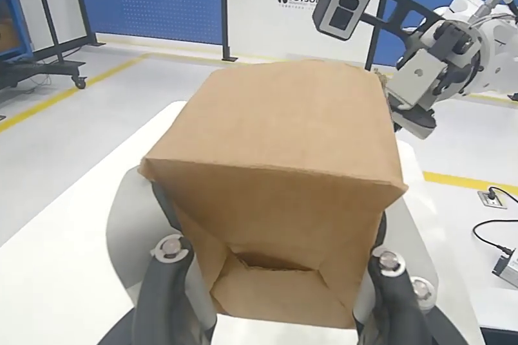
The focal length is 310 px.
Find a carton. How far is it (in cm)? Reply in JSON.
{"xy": [281, 149], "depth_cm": 9.3}
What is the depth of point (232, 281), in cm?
11.7
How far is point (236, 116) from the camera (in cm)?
10.7
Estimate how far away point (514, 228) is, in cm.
142.0
